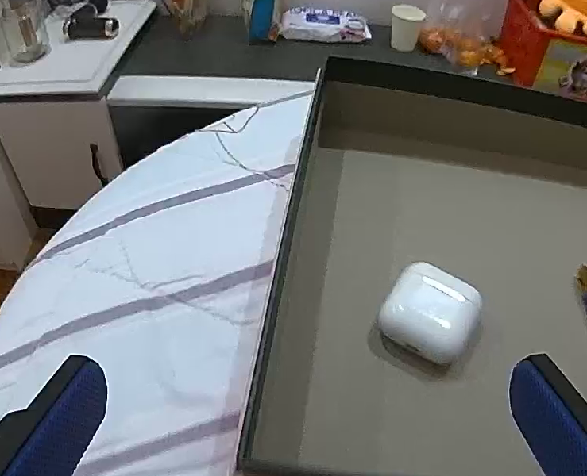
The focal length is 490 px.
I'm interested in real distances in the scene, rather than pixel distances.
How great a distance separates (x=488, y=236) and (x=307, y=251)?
0.105 m

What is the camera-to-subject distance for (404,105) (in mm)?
289

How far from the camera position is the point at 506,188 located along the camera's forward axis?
291 millimetres

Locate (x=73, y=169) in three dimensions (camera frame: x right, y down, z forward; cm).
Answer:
(-48.5, -14.7, 99.5)

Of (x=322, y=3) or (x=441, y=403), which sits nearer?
(x=441, y=403)

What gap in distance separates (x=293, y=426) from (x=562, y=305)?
157 mm

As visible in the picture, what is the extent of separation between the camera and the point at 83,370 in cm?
9.9

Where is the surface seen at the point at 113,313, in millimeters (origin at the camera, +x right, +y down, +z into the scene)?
(-89, 38, 229)

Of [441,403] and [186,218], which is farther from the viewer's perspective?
[186,218]

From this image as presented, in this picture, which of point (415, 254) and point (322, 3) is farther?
point (322, 3)

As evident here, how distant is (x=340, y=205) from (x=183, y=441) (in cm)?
15.5

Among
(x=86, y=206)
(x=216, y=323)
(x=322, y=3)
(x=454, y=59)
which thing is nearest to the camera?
(x=216, y=323)

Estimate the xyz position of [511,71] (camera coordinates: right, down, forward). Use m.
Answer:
(0.485, -0.368, 0.965)

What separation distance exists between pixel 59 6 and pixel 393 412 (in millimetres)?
1236

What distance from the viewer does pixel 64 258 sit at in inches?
9.91

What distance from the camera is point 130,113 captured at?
88.2 centimetres

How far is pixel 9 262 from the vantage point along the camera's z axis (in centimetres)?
105.8

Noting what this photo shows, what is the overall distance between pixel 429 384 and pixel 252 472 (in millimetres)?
102

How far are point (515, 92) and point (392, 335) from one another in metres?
0.174

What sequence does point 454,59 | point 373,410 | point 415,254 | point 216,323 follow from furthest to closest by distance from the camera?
1. point 454,59
2. point 415,254
3. point 216,323
4. point 373,410

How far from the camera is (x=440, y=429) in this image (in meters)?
0.197

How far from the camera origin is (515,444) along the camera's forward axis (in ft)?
0.626

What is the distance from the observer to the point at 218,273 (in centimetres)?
24.8
